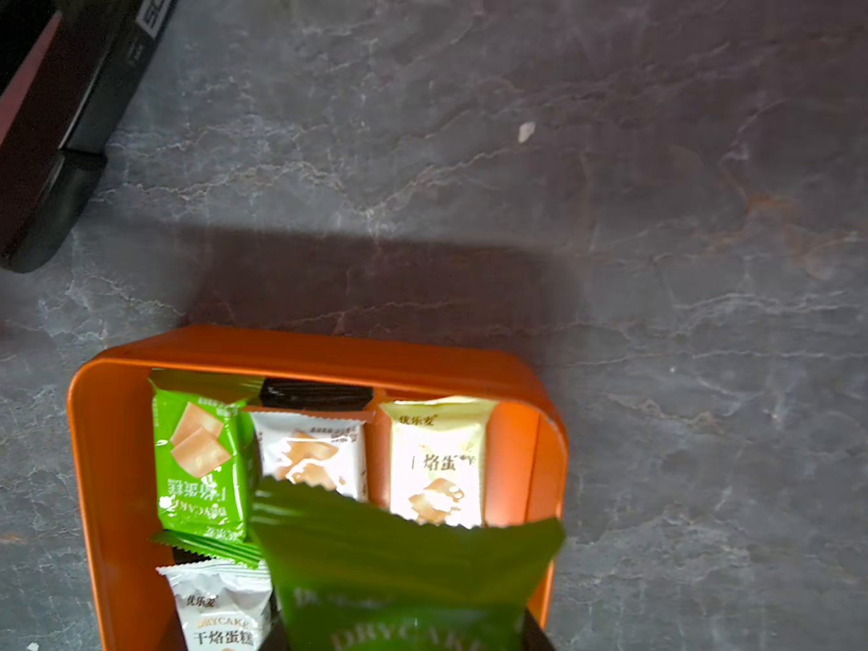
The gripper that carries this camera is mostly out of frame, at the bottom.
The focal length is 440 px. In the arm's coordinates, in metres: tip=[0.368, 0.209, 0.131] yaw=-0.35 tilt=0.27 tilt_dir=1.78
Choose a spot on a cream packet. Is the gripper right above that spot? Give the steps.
Cream packet: pixel (436, 427)
Where the gripper would land: (403, 630)
Gap right in the picture: about 0.000 m
Gap up in the picture: about 0.009 m
Picture right, in the arm's axes = (cos(yaw), sin(yaw)) = (cos(-0.35), sin(-0.35)) = (0.939, -0.343)
Picture up, in the arm's axes = (-sin(yaw), cos(yaw)) = (0.343, 0.939)
Move = gap right * picture right + gap up * picture up = 0.000 * (0.939, -0.343) + 0.009 * (0.343, 0.939) = (0.003, 0.008) m
Target = tip + move = (0.368, 0.209) + (0.003, 0.008) = (0.371, 0.217) m
Distance to move = sqrt(0.003^2 + 0.008^2) = 0.009 m
Lined up (within 0.02 m)? 0.009 < 0.02, so yes
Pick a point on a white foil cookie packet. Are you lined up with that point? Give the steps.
White foil cookie packet: pixel (220, 592)
Where the gripper would land: (403, 630)
Gap right in the picture: about -0.103 m
Gap up in the picture: about -0.073 m, ignoring height (the point only appears above the landing spot because of the viewpoint)
Picture right, in the arm's axes = (cos(yaw), sin(yaw)) = (cos(-0.35), sin(-0.35)) = (0.939, -0.343)
Picture up, in the arm's axes = (-sin(yaw), cos(yaw)) = (0.343, 0.939)
Move = gap right * picture right + gap up * picture up = -0.103 * (0.939, -0.343) + (-0.073) * (0.343, 0.939) = (-0.122, -0.033) m
Target = tip + move = (0.368, 0.209) + (-0.122, -0.033) = (0.246, 0.176) m
Distance to move = sqrt((-0.122)^2 + (-0.033)^2) = 0.126 m
Lined up (within 0.02 m)? 0.126 >= 0.02, so no
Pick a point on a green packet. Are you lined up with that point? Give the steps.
Green packet: pixel (207, 460)
Where the gripper would land: (403, 630)
Gap right in the picture: about -0.099 m
Gap up in the picture: about -0.005 m, ignoring height (the point only appears above the landing spot because of the viewpoint)
Picture right, in the arm's axes = (cos(yaw), sin(yaw)) = (cos(-0.35), sin(-0.35)) = (0.939, -0.343)
Picture up, in the arm's axes = (-sin(yaw), cos(yaw)) = (0.343, 0.939)
Move = gap right * picture right + gap up * picture up = -0.099 * (0.939, -0.343) + (-0.005) * (0.343, 0.939) = (-0.095, 0.029) m
Target = tip + move = (0.368, 0.209) + (-0.095, 0.029) = (0.273, 0.238) m
Distance to move = sqrt((-0.095)^2 + 0.029^2) = 0.099 m
Lined up (within 0.02 m)? 0.099 >= 0.02, so no
